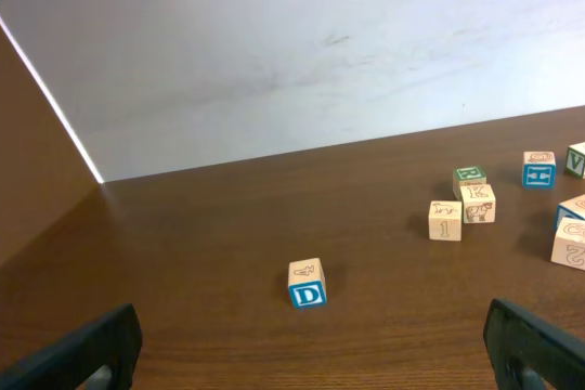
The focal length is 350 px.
TCP lateral offset to the pale wooden block at x=445, y=210	12.9 cm right
forward distance from the fingertips along the approach axis to the pale wooden block at x=445, y=210	23.8 cm
